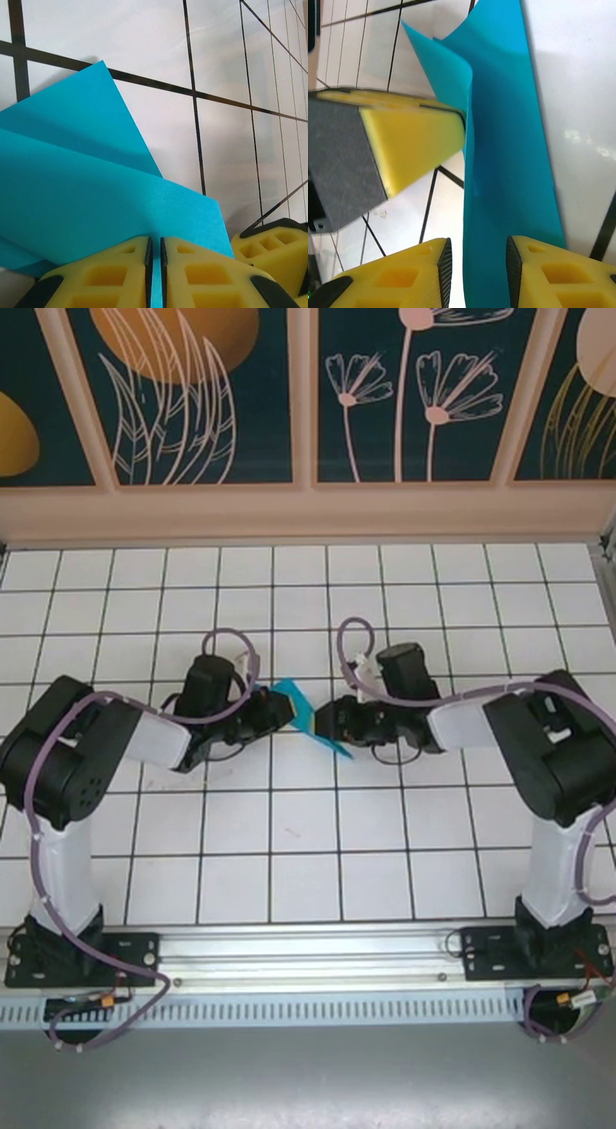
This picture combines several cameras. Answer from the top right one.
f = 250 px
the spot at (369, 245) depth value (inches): 10
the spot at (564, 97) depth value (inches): 4
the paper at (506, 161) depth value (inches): 4
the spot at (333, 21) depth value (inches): 17
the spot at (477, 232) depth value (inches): 5
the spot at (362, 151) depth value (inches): 4
